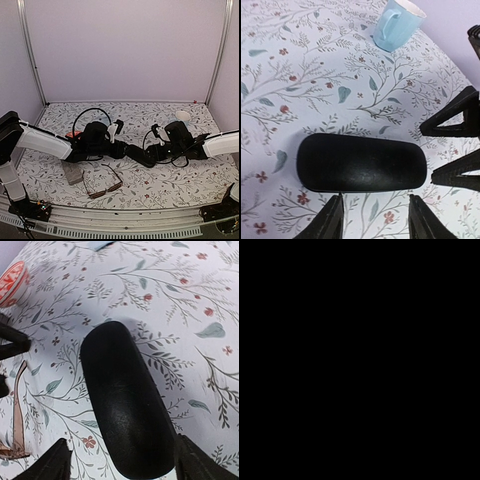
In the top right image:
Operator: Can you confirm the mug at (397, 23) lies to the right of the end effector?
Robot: Yes.
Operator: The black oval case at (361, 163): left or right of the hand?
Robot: Left.
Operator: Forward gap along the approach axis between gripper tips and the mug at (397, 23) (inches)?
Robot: 10.5 in.
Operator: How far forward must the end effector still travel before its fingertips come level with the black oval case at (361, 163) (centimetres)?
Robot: 6.9 cm.
